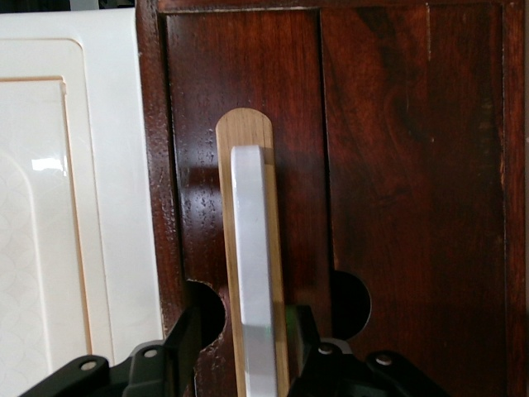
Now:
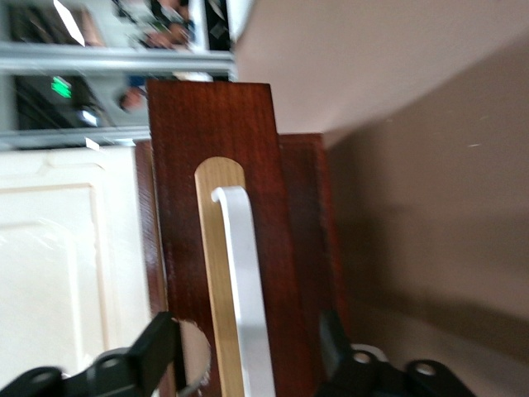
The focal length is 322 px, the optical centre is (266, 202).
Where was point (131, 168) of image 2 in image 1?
[132, 50]
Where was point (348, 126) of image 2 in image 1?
out of view
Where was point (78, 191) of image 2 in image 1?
[43, 91]
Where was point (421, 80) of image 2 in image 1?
out of view
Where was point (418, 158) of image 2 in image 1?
out of view
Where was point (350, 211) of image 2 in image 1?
out of view
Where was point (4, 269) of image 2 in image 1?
out of view
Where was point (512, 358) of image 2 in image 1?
out of view
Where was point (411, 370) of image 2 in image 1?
on the gripper
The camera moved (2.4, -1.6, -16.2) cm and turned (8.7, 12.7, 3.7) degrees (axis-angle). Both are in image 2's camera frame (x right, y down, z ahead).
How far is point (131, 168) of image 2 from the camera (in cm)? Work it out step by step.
Match in image 1: (132, 50)
Lens distortion: small
Corrected for the turn = (132, 50) rotated by (-8.7, -12.7, -3.7) degrees = (41, 103)
Parallax in x = 41 - 131 = -90 px
Pixels from centre = 41 - 266 = -225 px
Depth = (focal length * move right - pixels from centre * move ahead) / parallax = (322 * 2.4 - (-225) * (-16.2)) / (-90) = (772.8 - 3645) / (-90) = -2872.2 / (-90) = 31.9 cm
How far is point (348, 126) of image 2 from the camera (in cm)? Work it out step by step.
Match in image 1: out of view, so can't triangulate
Depth ~ 31.6 cm
